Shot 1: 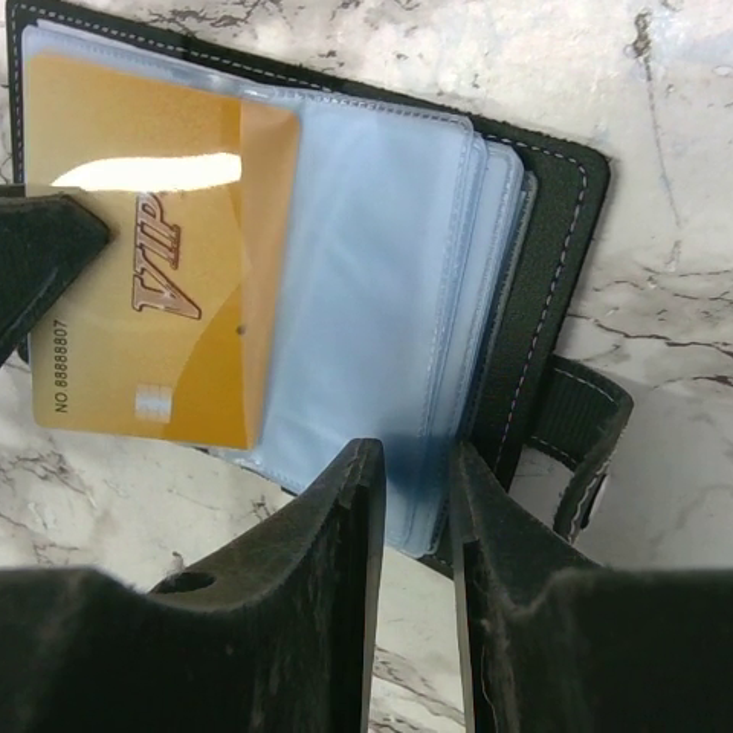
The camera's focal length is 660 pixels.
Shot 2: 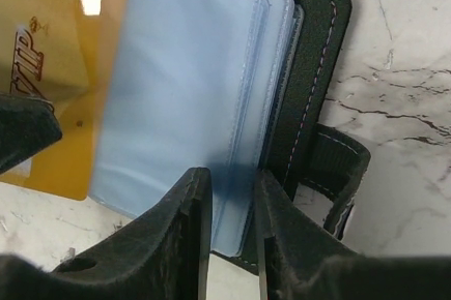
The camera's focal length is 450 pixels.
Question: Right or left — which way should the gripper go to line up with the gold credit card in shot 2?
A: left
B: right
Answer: A

